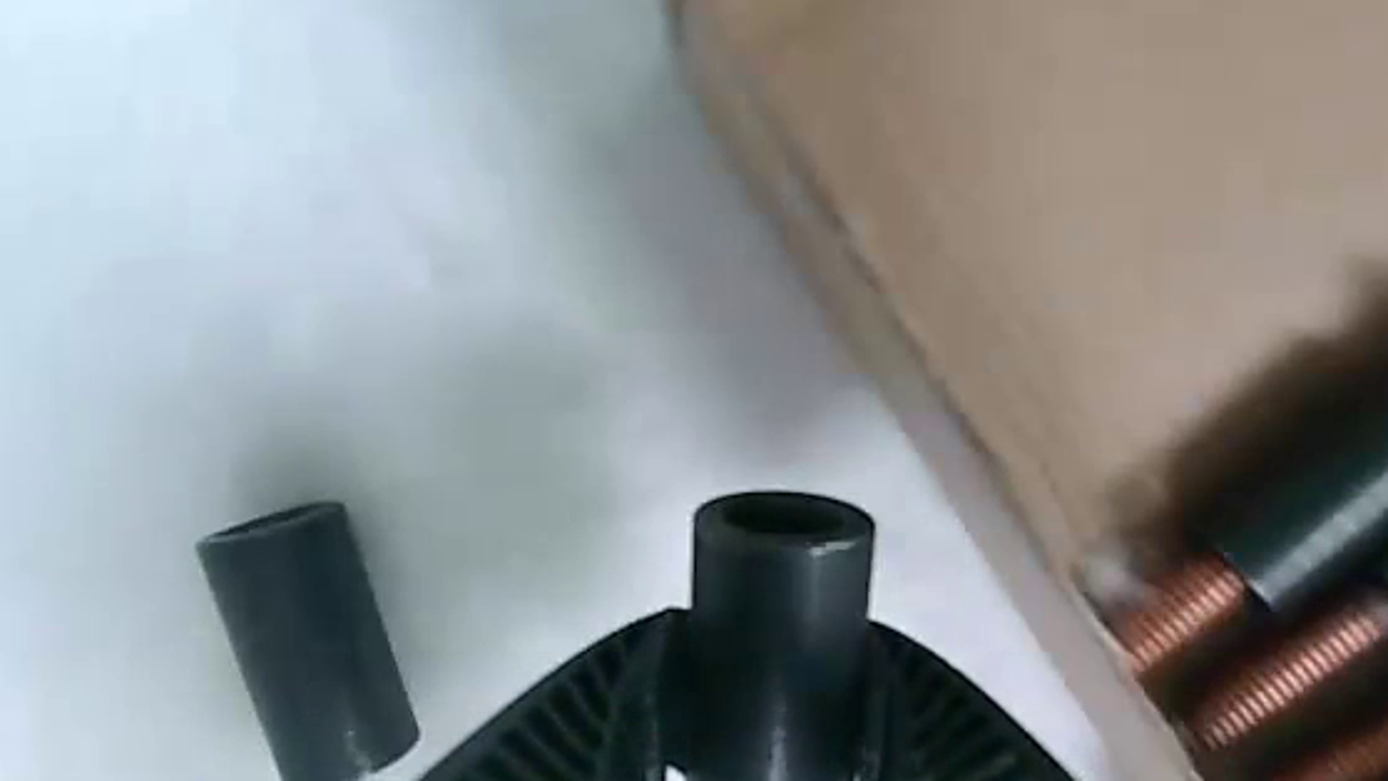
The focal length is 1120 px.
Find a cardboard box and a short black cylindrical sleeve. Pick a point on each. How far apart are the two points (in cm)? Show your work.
Cardboard box: pixel (986, 145), depth ≈ 14.4 cm
Short black cylindrical sleeve: pixel (779, 645), depth ≈ 11.8 cm
Offset in the image plane ≈ 6.6 cm
Depth offset = 14.4 - 11.8 = 2.6 cm
Distance = √(offset in the image plane² + depth offset²) = √(6.6² + 2.6²) = 7.1 cm
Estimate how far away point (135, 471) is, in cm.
14.7
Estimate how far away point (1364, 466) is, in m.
0.145
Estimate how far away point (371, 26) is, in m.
0.138
